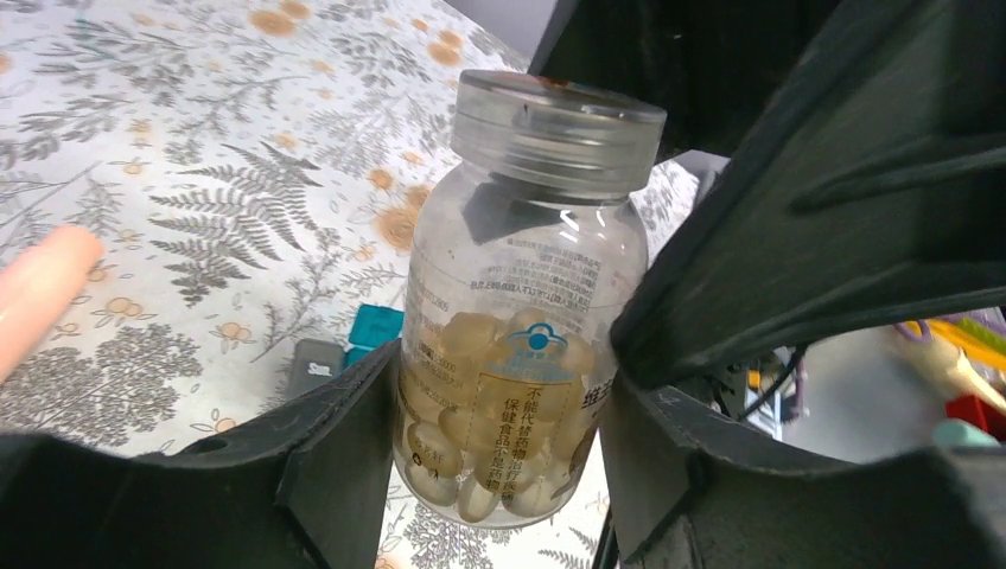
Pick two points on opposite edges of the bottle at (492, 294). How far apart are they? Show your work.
True size: about 4.0 cm
Endpoints: (410, 271), (608, 328)
Size in the image = sqrt((608 - 410)^2 + (328 - 271)^2) = 206 px
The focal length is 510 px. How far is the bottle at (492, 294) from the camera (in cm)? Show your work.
Distance = focal length * true size / size in the image = 510 * 4.0 / 206 = 9.9 cm
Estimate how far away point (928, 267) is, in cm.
8.5
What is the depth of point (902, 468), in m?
0.04
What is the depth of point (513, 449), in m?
0.11
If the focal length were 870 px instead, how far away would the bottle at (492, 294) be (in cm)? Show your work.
Distance = focal length * true size / size in the image = 870 * 4.0 / 206 = 16.9 cm
